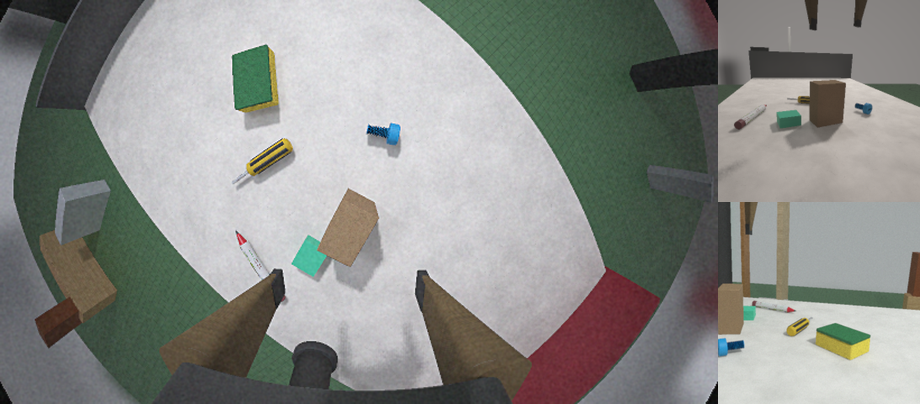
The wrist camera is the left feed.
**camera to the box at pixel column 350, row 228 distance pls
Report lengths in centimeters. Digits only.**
27.6

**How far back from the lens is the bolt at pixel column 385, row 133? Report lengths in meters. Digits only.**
0.328

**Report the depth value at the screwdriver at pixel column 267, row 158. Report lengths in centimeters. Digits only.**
33.5

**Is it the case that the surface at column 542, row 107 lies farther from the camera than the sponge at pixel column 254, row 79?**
Yes.

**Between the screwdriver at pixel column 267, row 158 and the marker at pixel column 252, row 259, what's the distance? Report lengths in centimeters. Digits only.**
16.2

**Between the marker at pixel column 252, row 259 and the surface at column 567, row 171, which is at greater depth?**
surface at column 567, row 171

